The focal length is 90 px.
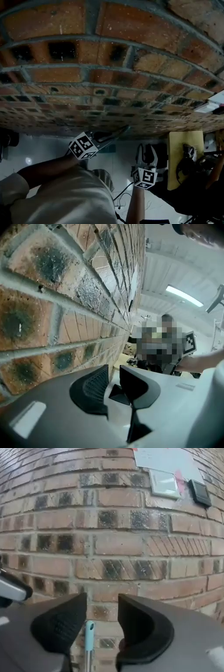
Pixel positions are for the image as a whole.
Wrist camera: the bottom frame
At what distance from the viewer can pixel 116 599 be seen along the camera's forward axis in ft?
0.763

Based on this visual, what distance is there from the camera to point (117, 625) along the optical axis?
0.241m

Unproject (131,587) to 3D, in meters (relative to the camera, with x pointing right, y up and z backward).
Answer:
(0.050, -0.069, -0.231)

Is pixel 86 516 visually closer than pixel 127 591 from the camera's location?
Yes

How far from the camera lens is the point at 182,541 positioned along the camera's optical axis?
0.742ft

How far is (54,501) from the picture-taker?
0.658 ft

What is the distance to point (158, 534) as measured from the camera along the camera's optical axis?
0.221m

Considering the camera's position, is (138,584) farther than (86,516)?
Yes

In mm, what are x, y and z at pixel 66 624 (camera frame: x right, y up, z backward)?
(-36, -55, -65)

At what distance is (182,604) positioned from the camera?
9.65 inches

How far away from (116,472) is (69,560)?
0.921 feet

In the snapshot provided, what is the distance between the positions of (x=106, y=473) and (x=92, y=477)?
4.3 centimetres

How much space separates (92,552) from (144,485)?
0.235m

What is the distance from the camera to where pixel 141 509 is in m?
0.214

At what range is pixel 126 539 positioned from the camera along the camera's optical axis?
219 mm

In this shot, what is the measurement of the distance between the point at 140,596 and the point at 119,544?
0.141 m

